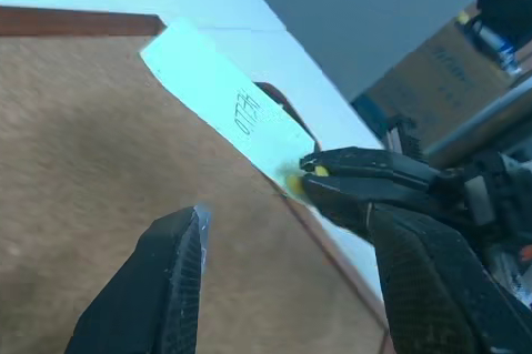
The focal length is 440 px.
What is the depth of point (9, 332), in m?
0.140
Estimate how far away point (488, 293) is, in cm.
6.4
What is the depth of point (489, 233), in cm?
16.5
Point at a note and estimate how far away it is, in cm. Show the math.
Position in the image: (219, 99)
Edge pixels: (158, 35), (298, 165)
Span in pixels = √((298 − 158)² + (165 − 35)²) = 191 px
Actual span ≈ 6.9 cm
Depth = focal length × actual span ÷ span in pixels = 440 × 6.9 ÷ 191 = 15.9 cm
